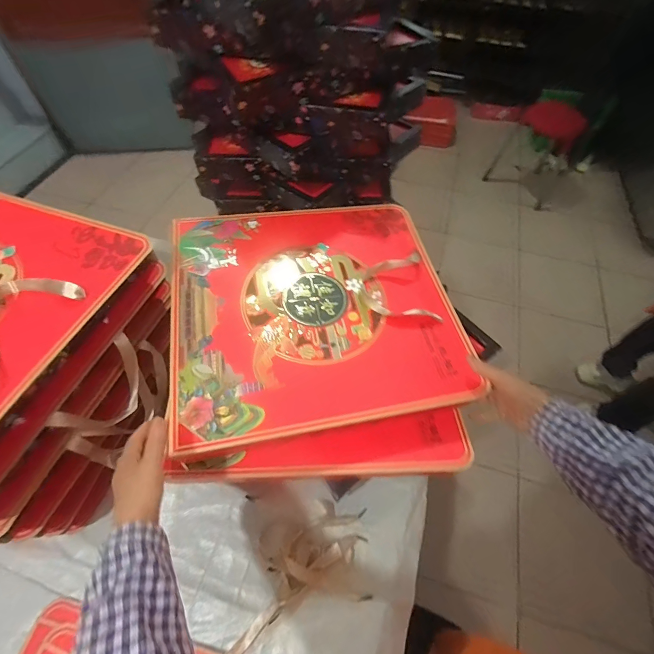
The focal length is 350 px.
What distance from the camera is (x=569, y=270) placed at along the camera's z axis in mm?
1680

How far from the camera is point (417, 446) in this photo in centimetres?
54.1

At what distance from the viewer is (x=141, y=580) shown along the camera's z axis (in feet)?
1.04

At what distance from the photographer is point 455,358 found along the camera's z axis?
555mm

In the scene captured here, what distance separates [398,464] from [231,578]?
336 mm

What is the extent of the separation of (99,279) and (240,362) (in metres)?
0.23

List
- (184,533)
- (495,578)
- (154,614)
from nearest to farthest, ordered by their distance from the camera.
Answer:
(154,614), (184,533), (495,578)

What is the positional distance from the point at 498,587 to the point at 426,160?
191.8 cm

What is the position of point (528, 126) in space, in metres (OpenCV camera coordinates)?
(1.003, -1.001, 1.759)

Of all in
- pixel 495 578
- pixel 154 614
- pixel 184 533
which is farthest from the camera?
pixel 495 578

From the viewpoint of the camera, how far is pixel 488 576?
1.10 meters

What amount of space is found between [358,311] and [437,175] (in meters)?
1.67

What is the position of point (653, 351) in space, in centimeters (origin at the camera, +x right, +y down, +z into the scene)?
(105.4, 7.8, 114.0)

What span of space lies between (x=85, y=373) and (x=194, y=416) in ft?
0.60

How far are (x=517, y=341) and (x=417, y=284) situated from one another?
3.853ft

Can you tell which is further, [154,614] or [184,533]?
[184,533]

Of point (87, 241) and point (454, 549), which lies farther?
point (454, 549)

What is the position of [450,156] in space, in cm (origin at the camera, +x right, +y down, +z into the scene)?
(67.8, -94.1, 194.3)

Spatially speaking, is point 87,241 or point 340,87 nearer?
point 87,241

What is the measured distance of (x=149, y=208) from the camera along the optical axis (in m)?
1.99

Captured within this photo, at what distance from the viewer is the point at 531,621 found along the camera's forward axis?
3.523 ft

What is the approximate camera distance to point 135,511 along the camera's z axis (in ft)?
1.21

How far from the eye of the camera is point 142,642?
281mm
